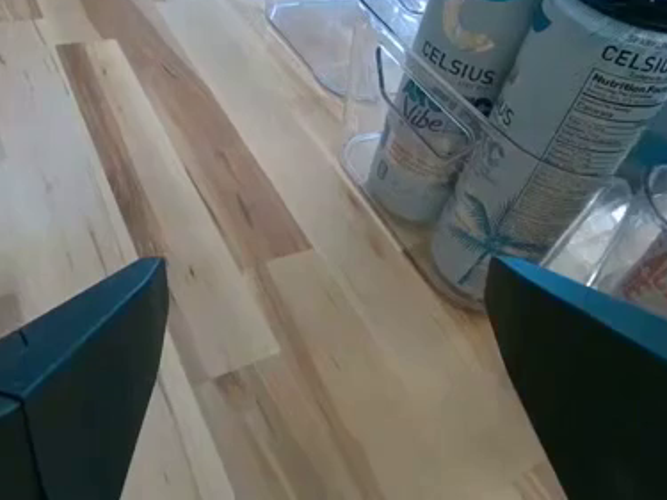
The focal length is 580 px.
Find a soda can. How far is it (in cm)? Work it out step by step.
Position in the image: (616, 38)
Edge pixels: (533, 19), (659, 106)
Span in the image = sqrt((659 - 533)**2 + (106 - 19)**2) = 153 px
Real span ~ 5.5 cm
Depth = focal length * real span / span in the image = 580 * 5.5 / 153 = 20.8 cm
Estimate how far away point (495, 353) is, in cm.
27.9
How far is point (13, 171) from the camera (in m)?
0.318
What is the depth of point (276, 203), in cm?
33.0
